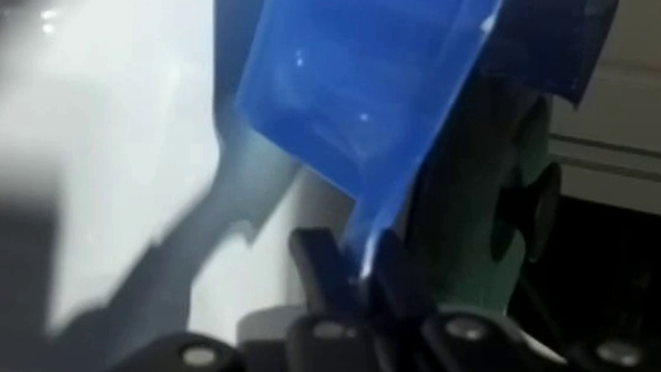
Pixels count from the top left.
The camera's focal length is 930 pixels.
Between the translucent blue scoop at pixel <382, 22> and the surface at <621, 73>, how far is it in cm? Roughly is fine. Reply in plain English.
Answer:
Somewhere around 162 cm.
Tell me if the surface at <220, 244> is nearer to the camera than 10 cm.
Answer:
no
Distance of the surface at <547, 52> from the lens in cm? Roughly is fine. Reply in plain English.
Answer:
30 cm or so.
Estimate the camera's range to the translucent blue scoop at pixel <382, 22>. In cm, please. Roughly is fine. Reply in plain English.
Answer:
The translucent blue scoop at pixel <382, 22> sits about 16 cm away.
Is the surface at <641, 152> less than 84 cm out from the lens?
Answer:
no
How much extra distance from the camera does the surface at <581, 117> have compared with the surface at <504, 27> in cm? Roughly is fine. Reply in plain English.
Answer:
The surface at <581, 117> is 146 cm farther back.
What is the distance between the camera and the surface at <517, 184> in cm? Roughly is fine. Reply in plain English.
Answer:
52 cm.
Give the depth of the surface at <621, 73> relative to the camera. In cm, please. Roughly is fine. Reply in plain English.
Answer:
The depth is 170 cm.
